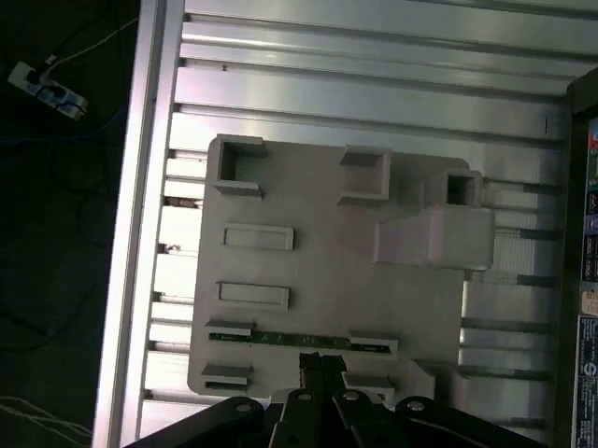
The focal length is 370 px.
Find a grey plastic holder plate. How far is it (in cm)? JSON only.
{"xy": [304, 245], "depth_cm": 30.0}
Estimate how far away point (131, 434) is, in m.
0.298
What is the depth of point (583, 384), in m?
0.291
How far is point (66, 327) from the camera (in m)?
1.105
